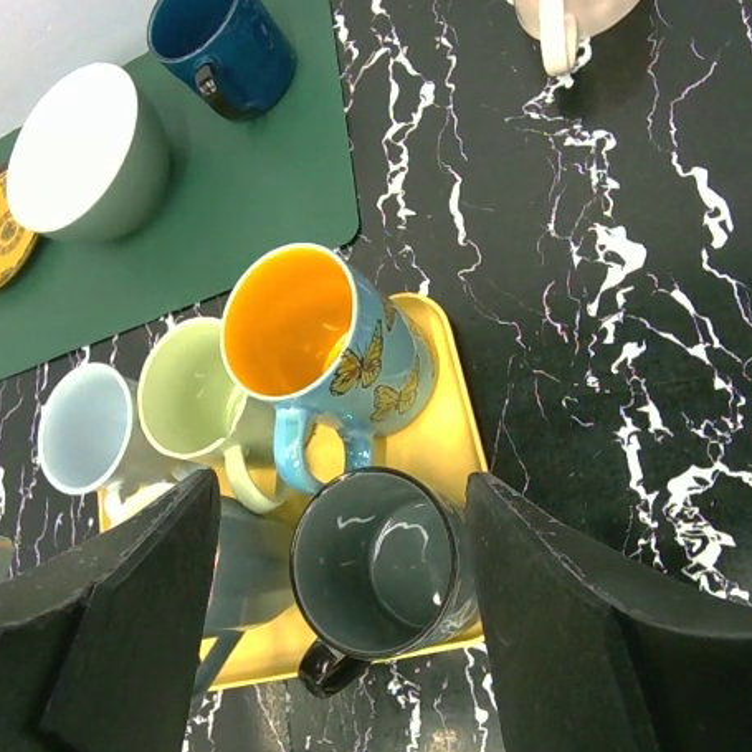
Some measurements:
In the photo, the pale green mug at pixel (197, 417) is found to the left of the gripper.
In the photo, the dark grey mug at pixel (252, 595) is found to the left of the gripper.
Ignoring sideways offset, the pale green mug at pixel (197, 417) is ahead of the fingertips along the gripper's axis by 19.4cm.
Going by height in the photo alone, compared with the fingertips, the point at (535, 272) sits higher.
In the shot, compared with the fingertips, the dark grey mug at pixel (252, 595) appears lower.
